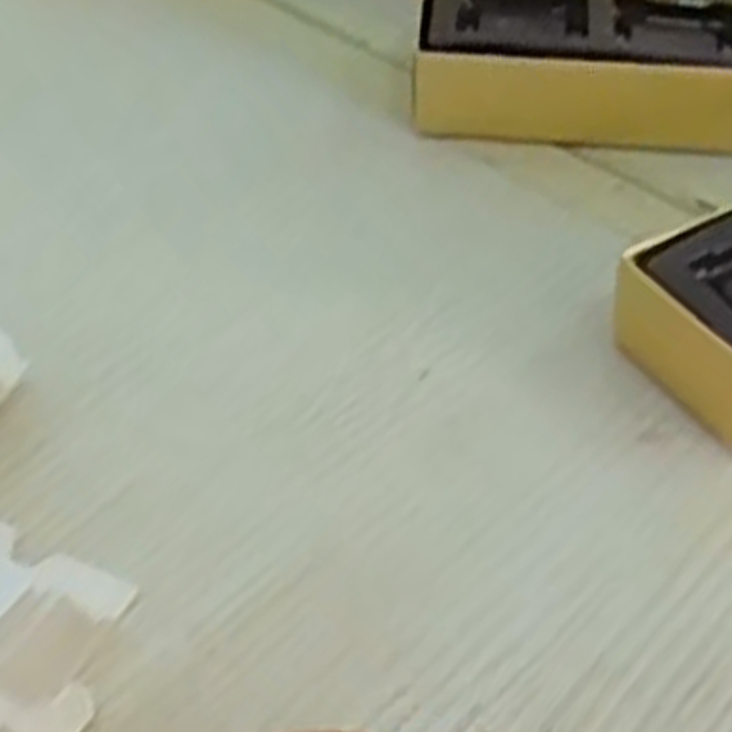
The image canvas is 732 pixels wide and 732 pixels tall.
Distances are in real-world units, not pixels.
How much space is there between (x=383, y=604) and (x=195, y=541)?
1.95 inches

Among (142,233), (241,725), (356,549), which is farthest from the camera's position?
(142,233)

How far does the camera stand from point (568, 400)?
371mm

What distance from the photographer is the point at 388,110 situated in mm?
463

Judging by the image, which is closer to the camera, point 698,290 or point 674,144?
point 698,290

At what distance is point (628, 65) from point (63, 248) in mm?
179

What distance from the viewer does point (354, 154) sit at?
17.67 inches

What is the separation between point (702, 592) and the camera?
323 millimetres

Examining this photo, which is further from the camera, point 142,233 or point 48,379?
point 142,233

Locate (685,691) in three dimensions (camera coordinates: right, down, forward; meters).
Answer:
(0.073, 0.075, 0.307)

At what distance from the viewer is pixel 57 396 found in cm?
37.8

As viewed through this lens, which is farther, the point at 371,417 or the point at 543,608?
the point at 371,417

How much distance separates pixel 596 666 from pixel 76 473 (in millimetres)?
142

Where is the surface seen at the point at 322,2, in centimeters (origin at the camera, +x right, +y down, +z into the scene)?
(-1.5, -13.2, 51.1)

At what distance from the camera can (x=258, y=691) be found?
1.023 ft

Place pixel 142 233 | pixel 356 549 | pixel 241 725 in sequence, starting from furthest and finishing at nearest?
pixel 142 233, pixel 356 549, pixel 241 725

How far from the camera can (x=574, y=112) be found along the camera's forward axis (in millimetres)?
437

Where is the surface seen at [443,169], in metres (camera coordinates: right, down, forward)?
(0.025, -0.062, 0.442)

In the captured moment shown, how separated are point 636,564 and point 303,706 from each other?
8.7cm

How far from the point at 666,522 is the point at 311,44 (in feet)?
0.78

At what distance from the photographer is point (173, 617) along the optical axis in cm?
32.6

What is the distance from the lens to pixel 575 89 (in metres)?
0.43

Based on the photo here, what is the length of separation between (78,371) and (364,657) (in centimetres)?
12.2
